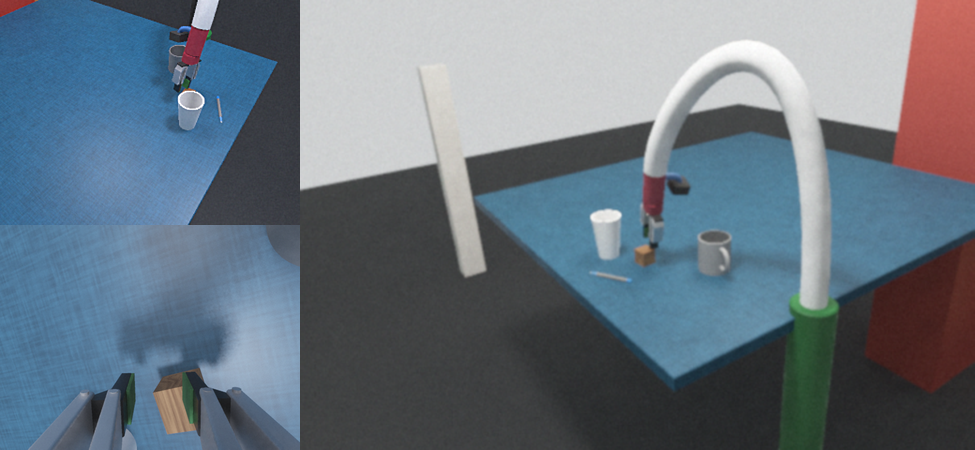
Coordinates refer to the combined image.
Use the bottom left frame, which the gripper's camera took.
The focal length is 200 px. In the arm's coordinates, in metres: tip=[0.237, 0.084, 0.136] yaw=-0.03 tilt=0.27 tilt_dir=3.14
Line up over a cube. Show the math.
Cube: pixel (173, 403)
Spot straight below the gripper: (169, 367)
Error right in the image ≈ 0.009 m
Error up in the image ≈ -0.016 m
Image right, in the arm's axes = (cos(yaw), sin(yaw)) = (cos(-0.03), sin(-0.03)) = (1.000, -0.030)
Image up, in the arm's axes = (-sin(yaw), cos(yaw)) = (0.030, 1.000)
Move = error right * image right + error up * image up = 0.009 * (1.000, -0.030) + (-0.016) * (0.030, 1.000) = (0.009, -0.016) m
Target = tip + move = (0.237, 0.084) + (0.009, -0.016) = (0.246, 0.068) m
Length of the move = sqrt(0.009^2 + (-0.016)^2) = 0.018 m
Already lined up (within 0.02 m)? 0.018 < 0.02, so yes
